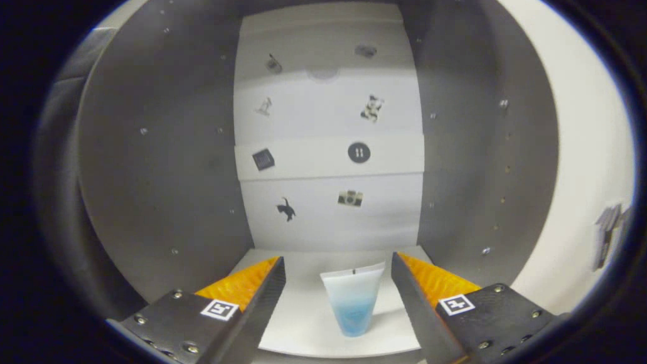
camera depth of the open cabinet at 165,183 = 19.8 cm
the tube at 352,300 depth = 15.2 cm
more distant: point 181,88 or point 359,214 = Point 359,214
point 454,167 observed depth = 23.4 cm
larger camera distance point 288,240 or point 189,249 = Point 288,240
